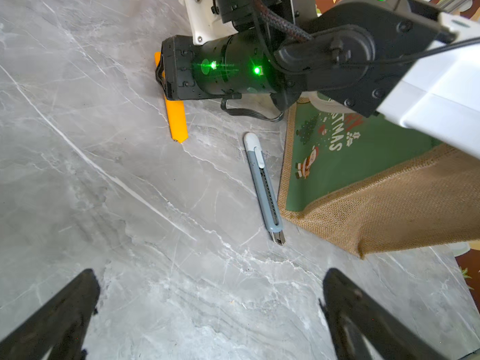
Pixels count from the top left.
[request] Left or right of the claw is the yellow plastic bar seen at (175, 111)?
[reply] left
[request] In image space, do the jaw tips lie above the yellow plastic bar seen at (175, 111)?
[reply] no
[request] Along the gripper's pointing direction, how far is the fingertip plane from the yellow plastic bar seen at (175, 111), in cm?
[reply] 25.7
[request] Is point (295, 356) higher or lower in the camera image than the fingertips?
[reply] lower
